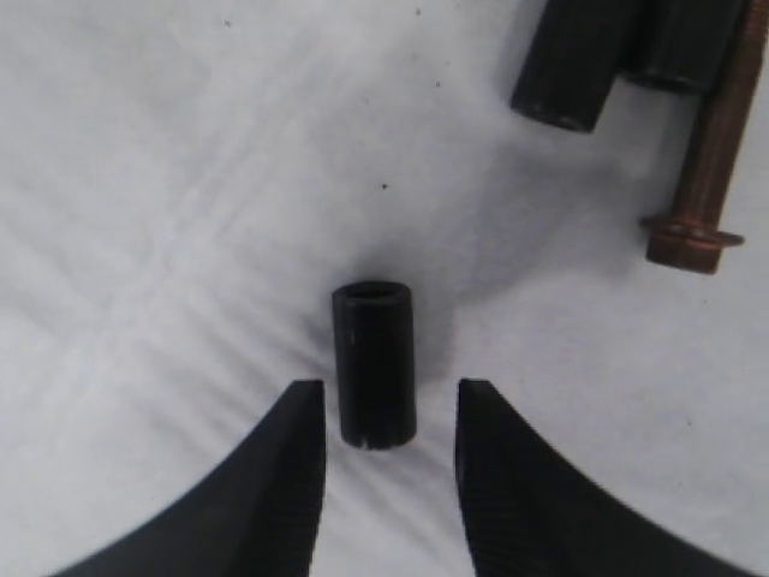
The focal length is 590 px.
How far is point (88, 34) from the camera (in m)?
0.12
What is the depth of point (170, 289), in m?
0.13
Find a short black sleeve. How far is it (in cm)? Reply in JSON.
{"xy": [375, 362], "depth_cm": 12.5}
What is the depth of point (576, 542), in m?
0.07
